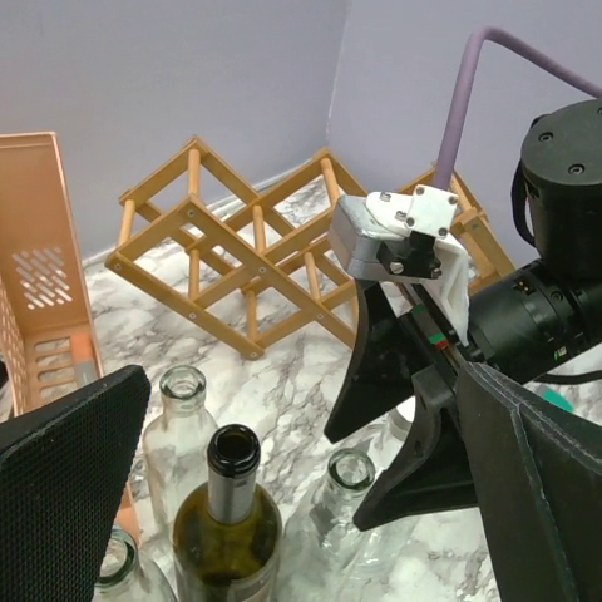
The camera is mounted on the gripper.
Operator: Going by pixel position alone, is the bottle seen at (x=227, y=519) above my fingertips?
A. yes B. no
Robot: B
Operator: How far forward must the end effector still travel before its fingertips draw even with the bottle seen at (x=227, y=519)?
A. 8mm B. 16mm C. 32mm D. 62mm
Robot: C
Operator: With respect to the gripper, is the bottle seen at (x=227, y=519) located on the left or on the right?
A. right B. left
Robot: B
